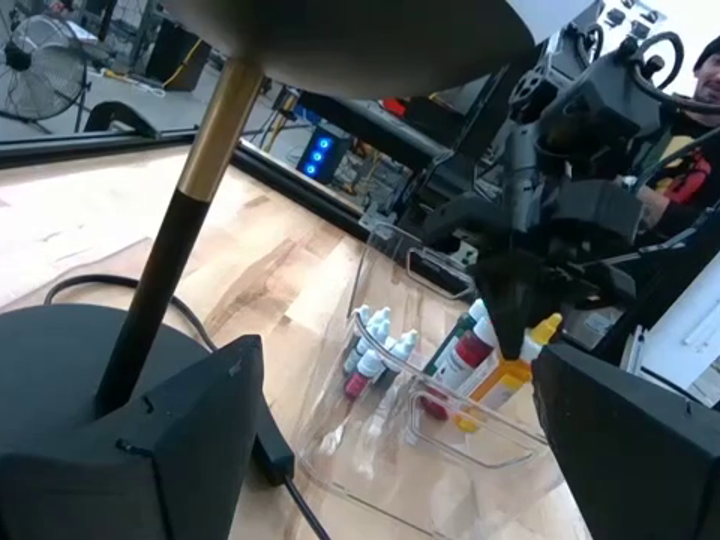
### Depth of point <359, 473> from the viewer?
~297 mm

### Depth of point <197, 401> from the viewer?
~71 mm

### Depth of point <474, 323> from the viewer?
~406 mm

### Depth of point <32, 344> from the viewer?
~231 mm

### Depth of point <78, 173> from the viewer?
~468 mm

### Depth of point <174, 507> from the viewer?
~65 mm

